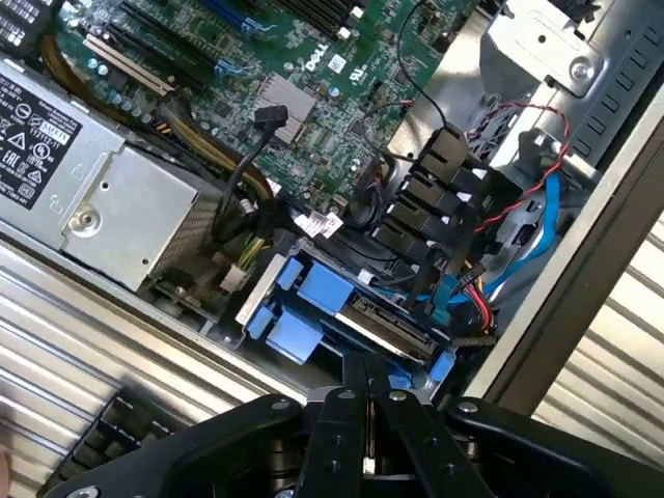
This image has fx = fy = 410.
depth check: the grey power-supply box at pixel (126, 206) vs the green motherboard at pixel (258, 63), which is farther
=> The green motherboard.
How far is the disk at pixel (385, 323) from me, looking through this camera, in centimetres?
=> Approx. 24 cm.
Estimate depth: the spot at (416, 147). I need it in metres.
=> Approx. 0.38 m.
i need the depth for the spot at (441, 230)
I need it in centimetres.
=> Approx. 29 cm.
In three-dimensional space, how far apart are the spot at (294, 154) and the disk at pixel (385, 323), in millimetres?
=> Approx. 187 mm.
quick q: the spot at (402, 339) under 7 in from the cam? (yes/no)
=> No.
